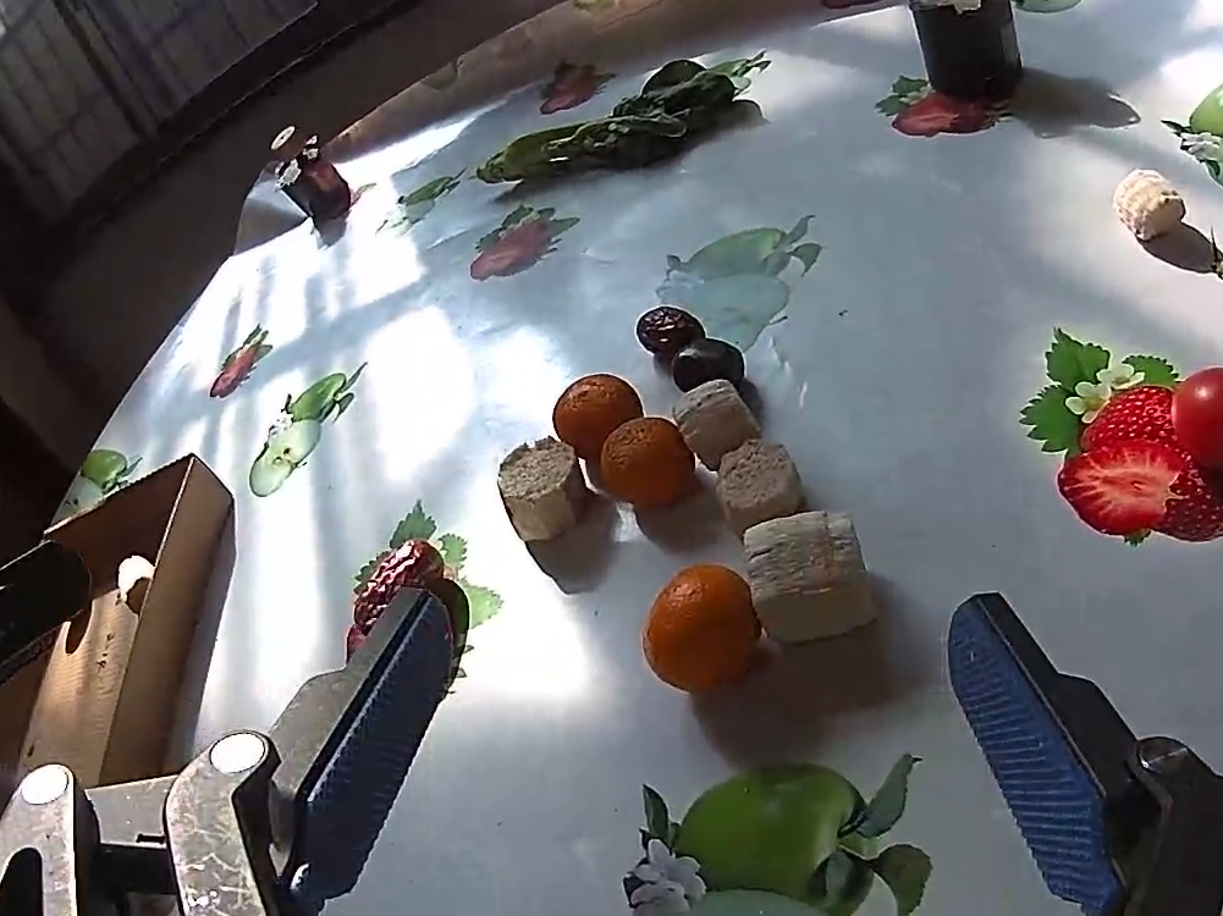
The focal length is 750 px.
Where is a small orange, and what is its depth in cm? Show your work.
Position in the image: (596, 404)
Endpoints: (564, 441), (624, 380)
Span in pixels = √((624 − 564)² + (441 − 380)²) = 86 px
Real span ≈ 3.1 cm
Depth = focal length × real span ÷ span in pixels = 750 × 3.1 ÷ 86 = 27.0 cm
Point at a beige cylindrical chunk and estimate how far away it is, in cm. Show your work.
Position in the image: (541, 487)
Endpoints: (527, 445), (559, 534)
Span in pixels = √((559 − 527)² + (534 − 445)²) = 95 px
Real span ≈ 3.5 cm
Depth = focal length × real span ÷ span in pixels = 750 × 3.5 ÷ 95 = 27.6 cm
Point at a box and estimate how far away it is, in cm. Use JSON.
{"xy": [94, 707], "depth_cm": 28.7}
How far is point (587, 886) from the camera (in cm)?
17.0
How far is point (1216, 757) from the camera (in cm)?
13.2
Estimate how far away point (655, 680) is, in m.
0.210
